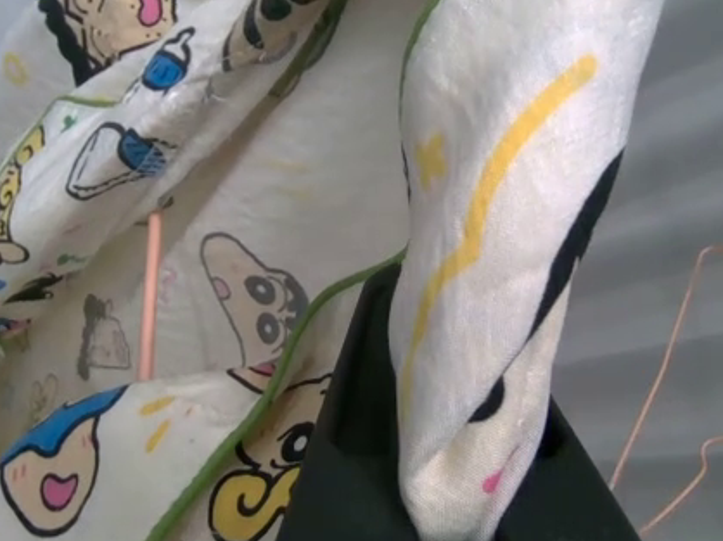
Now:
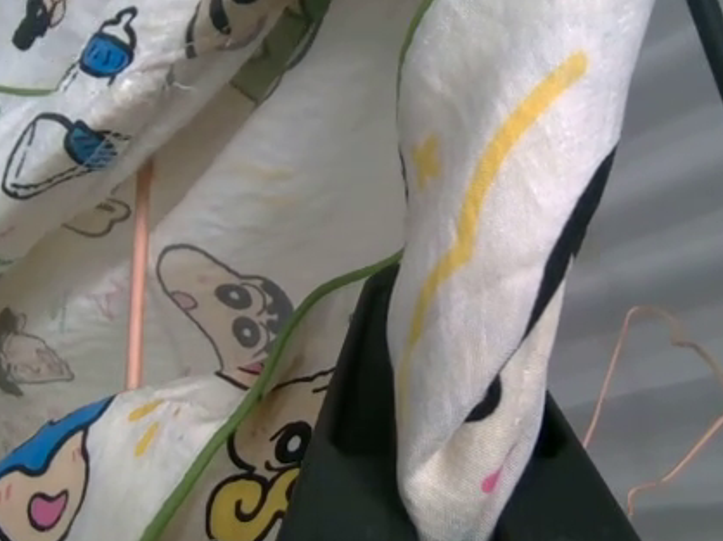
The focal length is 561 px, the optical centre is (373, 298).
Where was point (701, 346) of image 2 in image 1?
out of view
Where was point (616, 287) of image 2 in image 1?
[694, 229]
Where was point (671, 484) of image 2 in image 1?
out of view
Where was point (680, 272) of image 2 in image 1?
out of view
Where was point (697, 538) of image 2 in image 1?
out of view
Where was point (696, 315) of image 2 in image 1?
out of view
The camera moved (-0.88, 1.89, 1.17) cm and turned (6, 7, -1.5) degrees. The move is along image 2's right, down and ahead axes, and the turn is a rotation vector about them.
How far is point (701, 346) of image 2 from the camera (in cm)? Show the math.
In image 1: out of view, so can't triangulate
Estimated depth ≈ 98.3 cm
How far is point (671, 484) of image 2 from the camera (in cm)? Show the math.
In image 1: out of view, so can't triangulate
Estimated depth ≈ 98.1 cm
